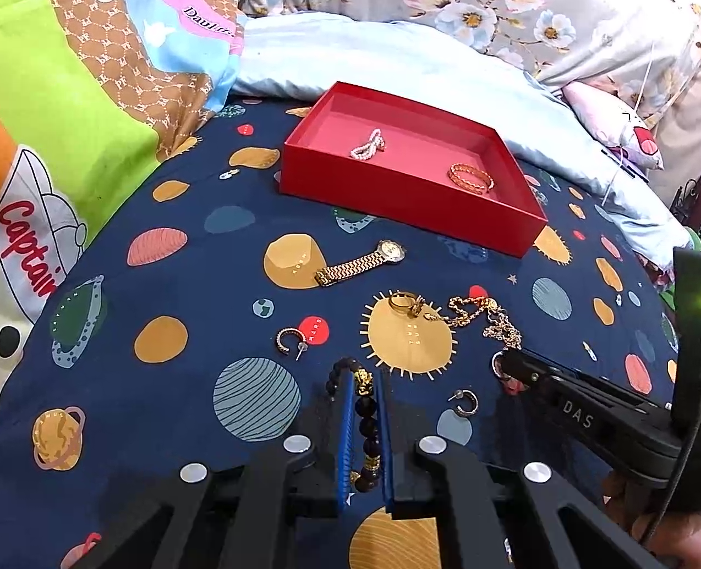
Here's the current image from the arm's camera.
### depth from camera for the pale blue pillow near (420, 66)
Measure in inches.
26.5

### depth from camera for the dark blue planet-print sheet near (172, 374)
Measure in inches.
6.5

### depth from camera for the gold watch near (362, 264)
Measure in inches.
9.9

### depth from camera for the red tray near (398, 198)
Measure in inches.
10.8

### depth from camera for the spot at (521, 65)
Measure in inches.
38.7

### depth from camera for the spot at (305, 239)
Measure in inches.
10.1

